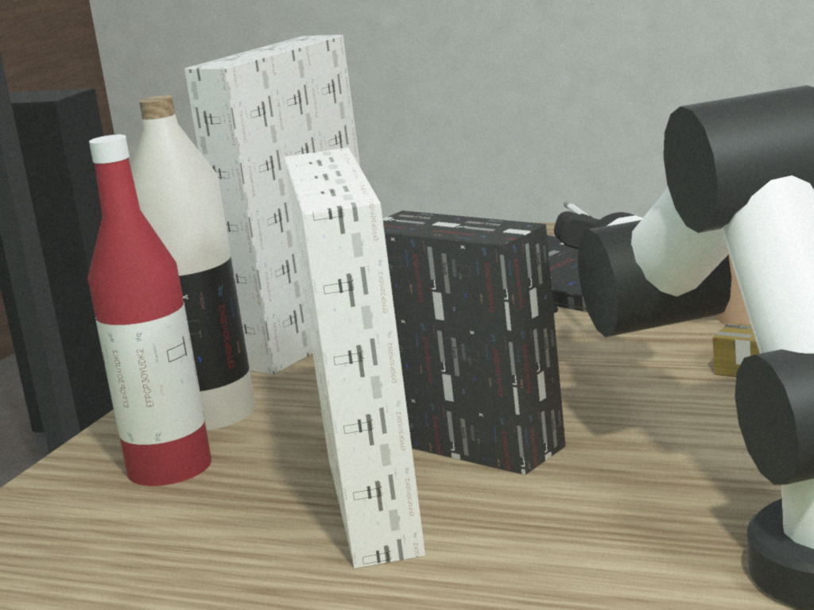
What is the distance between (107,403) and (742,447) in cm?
250.2

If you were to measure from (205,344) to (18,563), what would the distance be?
0.281 meters

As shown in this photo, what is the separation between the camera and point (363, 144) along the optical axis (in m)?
4.178

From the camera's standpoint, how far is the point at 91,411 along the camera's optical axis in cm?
344.6

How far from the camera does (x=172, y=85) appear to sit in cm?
441.0

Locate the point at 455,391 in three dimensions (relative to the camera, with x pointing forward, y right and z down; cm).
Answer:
(115.2, 4.1, 7.2)

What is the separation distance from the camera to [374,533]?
3.318 ft

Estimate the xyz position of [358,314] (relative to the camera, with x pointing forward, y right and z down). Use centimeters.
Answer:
(95.9, -3.4, 0.7)

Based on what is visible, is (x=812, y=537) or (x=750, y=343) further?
(x=750, y=343)

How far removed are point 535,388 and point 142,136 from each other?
428mm

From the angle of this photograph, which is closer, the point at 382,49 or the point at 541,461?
the point at 541,461

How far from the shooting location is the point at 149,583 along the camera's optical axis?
40.71 inches

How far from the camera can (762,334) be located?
2.958 feet

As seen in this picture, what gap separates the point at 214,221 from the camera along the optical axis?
1262 mm

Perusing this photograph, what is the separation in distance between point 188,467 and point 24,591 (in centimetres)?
20.0

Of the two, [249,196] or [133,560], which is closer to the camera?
[133,560]

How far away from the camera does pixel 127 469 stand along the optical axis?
121.3 centimetres

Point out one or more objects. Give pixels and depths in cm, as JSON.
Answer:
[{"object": "box", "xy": [246, 157], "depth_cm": 135.9}]
